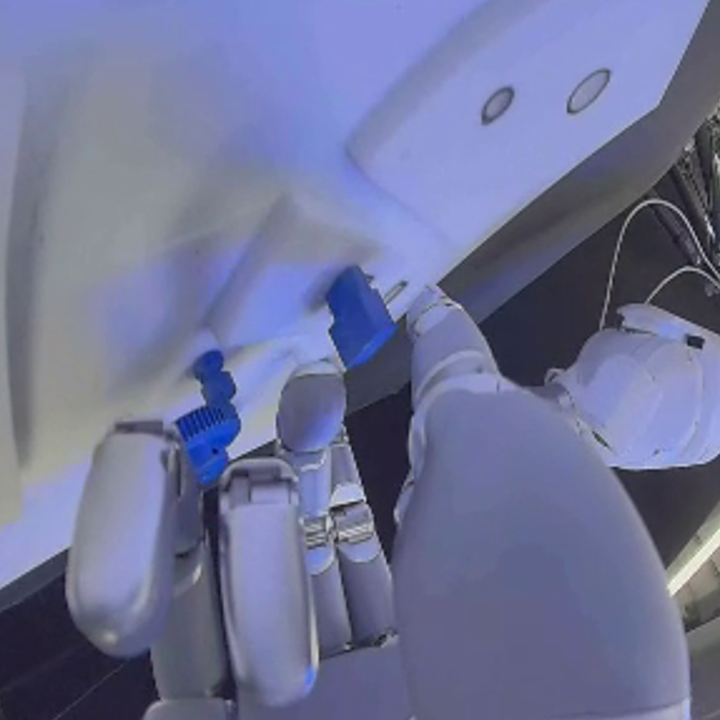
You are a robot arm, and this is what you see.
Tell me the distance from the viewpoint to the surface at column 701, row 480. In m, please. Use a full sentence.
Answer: The depth at the surface at column 701, row 480 is 0.81 m.
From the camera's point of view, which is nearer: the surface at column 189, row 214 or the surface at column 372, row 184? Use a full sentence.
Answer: Of the surface at column 189, row 214 and the surface at column 372, row 184, the shallower in depth is the surface at column 189, row 214.
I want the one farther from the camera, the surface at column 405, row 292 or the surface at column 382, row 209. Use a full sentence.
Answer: Between the surface at column 405, row 292 and the surface at column 382, row 209, the one lying at greater depth is the surface at column 405, row 292.
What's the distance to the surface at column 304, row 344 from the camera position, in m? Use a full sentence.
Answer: The estimated depth of the surface at column 304, row 344 from the camera is 0.19 m.
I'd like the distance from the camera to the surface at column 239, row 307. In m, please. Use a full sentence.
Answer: The camera is separated from the surface at column 239, row 307 by 0.11 m.
